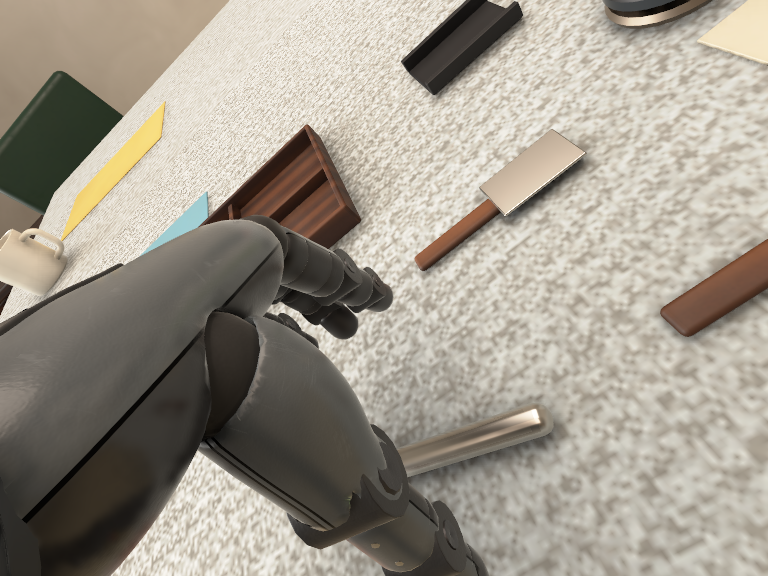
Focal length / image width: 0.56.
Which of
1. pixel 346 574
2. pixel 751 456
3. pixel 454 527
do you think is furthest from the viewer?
pixel 346 574

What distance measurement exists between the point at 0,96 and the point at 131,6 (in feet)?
2.786

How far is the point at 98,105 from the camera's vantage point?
1.707m

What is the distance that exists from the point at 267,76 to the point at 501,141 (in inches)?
19.40

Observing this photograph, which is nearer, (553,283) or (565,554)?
(565,554)

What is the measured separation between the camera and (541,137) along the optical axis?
0.268 metres

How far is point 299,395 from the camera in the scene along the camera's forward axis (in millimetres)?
86

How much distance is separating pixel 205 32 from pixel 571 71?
1136 millimetres

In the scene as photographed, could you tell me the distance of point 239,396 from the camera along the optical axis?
0.082 m

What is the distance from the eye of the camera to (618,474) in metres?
0.171

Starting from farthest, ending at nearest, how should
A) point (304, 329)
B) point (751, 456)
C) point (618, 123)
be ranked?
point (304, 329) > point (618, 123) > point (751, 456)

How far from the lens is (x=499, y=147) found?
297mm

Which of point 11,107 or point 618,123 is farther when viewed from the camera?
point 11,107

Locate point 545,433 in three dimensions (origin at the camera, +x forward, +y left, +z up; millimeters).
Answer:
(187, -69, -62)

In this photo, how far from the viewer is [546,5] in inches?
13.46

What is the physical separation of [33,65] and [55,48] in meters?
0.150

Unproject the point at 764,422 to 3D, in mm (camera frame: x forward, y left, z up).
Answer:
(154, -133, -47)

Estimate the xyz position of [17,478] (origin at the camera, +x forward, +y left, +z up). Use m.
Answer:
(0.049, 0.041, -0.021)

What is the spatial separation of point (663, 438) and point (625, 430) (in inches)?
0.51

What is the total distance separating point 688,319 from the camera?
177 mm

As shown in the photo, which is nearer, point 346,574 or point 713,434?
point 713,434

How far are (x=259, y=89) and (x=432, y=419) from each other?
59.6cm

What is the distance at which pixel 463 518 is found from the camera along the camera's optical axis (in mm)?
197
